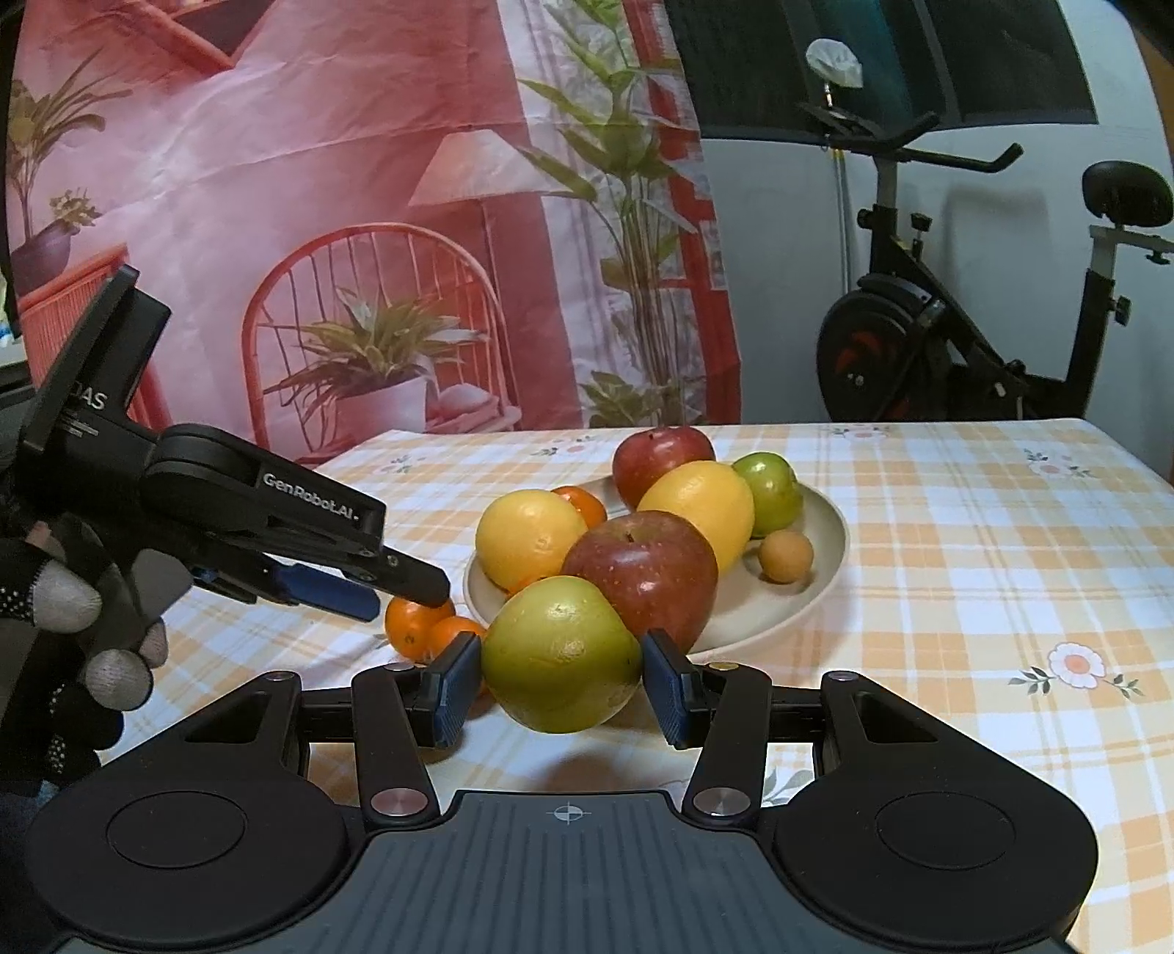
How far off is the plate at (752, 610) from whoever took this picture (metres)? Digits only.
0.237
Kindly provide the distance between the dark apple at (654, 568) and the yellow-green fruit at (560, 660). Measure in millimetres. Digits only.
77
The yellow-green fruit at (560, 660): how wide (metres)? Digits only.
0.036
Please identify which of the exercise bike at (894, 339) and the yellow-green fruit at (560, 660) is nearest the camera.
yellow-green fruit
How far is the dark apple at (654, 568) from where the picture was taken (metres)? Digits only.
0.189
